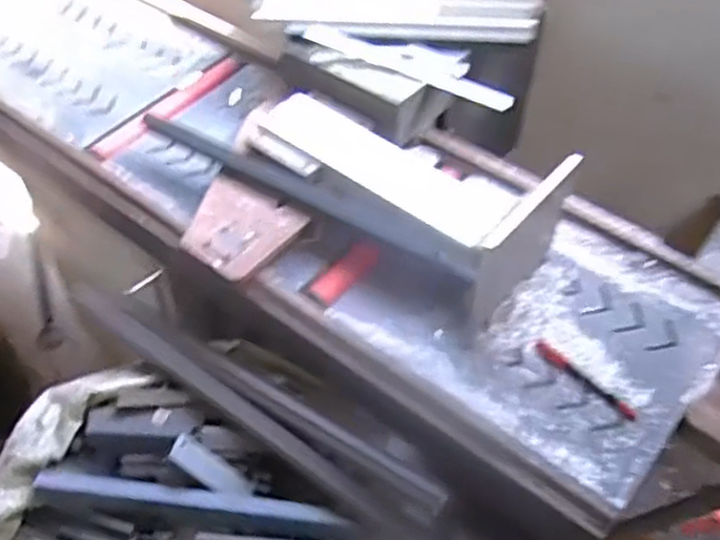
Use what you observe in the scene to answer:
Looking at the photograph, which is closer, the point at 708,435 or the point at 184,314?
the point at 708,435

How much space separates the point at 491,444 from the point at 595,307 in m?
0.259

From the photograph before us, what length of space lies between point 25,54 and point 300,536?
953 millimetres

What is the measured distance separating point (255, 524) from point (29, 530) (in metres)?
0.256

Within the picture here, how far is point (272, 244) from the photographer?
981 mm

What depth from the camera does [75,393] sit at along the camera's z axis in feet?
3.143

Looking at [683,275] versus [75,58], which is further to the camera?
[75,58]

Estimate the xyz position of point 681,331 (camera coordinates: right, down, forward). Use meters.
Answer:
(0.398, 0.076, 0.974)

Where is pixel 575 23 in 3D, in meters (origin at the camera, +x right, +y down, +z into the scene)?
(0.448, -0.513, 1.624)

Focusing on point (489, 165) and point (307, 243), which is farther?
point (489, 165)

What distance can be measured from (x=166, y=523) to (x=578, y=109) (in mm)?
1274

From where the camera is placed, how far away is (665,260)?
102.9 cm

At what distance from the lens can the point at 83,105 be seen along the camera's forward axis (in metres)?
1.223

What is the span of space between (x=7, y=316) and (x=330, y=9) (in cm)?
108.4

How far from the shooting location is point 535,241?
973mm

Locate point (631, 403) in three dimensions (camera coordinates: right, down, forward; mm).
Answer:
(313, 155, 905)

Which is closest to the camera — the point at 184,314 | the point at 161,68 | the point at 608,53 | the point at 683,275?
the point at 683,275

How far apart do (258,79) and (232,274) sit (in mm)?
466

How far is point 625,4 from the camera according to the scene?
1.534 meters

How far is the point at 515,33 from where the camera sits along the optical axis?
3.813ft

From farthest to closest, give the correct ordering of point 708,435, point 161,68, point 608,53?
1. point 608,53
2. point 161,68
3. point 708,435

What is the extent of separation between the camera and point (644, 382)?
926mm

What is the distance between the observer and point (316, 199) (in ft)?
3.422
